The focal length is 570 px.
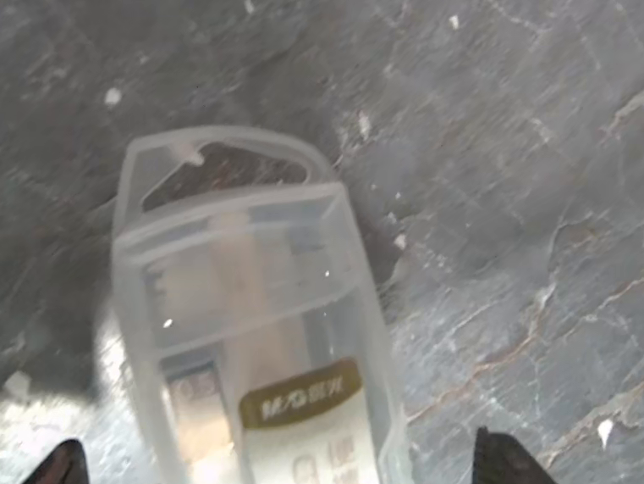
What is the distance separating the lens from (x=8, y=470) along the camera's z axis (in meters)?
0.110

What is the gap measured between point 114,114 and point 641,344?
13.4cm

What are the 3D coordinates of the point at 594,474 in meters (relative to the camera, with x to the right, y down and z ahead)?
(0.070, 0.055, 0.162)

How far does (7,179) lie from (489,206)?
0.303 ft

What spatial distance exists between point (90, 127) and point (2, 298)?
32 millimetres

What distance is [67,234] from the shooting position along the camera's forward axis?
0.318 ft

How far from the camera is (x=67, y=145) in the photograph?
3.59 inches

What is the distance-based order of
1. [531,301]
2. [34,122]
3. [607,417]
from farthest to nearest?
[607,417]
[531,301]
[34,122]

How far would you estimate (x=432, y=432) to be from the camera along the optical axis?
0.140 metres

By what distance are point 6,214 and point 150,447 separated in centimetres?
5.2

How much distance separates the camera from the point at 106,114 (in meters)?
0.091

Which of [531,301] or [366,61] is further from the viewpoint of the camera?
[531,301]

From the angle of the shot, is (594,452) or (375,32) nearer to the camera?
(375,32)

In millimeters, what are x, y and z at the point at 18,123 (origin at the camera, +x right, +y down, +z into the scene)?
(-49, -18, 88)

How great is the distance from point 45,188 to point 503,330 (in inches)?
3.95

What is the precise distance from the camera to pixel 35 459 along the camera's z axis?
11.1cm

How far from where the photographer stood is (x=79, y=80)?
8.8 cm

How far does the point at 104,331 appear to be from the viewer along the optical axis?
0.106m

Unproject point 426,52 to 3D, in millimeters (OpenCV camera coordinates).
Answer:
(20, -34, 105)

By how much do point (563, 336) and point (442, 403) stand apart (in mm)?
32

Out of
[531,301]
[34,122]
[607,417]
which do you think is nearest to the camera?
[34,122]

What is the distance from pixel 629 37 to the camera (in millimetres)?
117

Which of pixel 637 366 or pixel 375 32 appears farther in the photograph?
pixel 637 366
